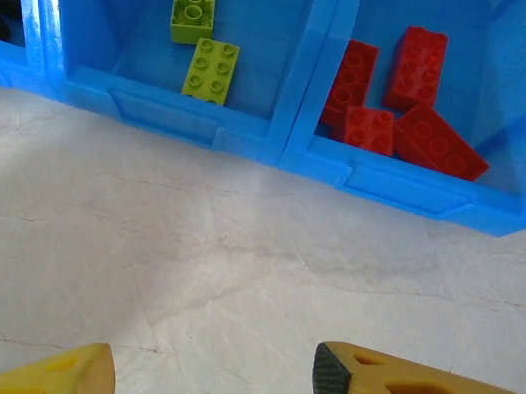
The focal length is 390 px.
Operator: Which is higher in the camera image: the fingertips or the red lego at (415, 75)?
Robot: The red lego at (415, 75)
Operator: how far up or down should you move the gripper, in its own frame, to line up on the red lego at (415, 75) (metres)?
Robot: Up: 0.039 m
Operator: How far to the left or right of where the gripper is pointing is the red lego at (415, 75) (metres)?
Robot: Right: 0.150 m
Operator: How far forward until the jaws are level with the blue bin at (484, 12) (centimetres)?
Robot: 30.6 cm
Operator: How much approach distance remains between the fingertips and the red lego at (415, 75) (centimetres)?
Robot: 23.8 cm
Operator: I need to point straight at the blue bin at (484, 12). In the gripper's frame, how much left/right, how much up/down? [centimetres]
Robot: Right: 23.0 cm / up: 8.2 cm
